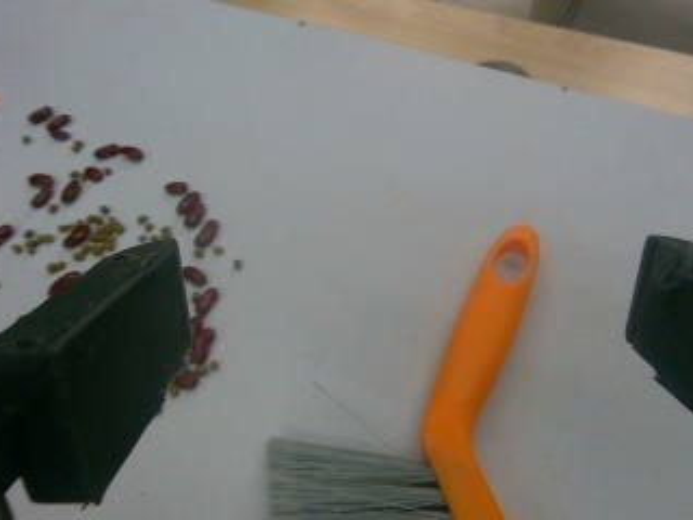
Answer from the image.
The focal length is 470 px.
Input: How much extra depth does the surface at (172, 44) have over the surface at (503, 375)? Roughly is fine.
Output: From the viewpoint, the surface at (172, 44) is farther than the surface at (503, 375) by approximately 17 cm.
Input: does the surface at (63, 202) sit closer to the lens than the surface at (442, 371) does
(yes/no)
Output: no
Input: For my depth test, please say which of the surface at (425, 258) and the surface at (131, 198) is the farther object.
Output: Between the surface at (425, 258) and the surface at (131, 198), the one lying at greater depth is the surface at (131, 198).
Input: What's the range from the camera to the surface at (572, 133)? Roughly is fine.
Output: The image puts the surface at (572, 133) at a depth of 27 cm.
